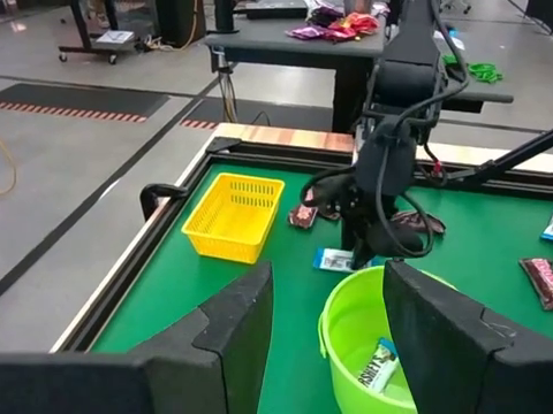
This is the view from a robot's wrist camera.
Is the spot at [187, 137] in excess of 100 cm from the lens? Yes.
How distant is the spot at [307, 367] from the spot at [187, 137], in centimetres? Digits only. 241.6
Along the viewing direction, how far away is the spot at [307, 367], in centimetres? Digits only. 42.0
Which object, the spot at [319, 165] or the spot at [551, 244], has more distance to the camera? spot at [319, 165]
